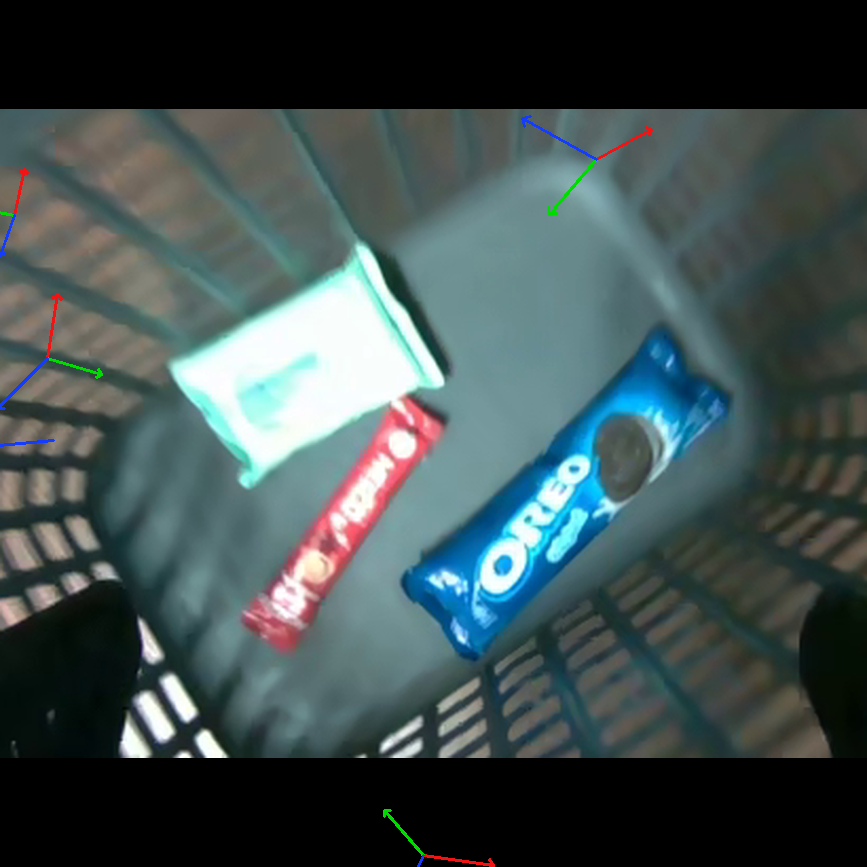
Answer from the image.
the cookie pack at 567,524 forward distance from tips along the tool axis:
22.3 centimeters
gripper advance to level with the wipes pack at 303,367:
27.0 centimeters
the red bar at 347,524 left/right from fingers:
left 6.6 centimeters
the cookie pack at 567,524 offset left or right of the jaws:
right 5.4 centimeters
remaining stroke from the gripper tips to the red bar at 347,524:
24.0 centimeters
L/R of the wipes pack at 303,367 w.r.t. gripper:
left
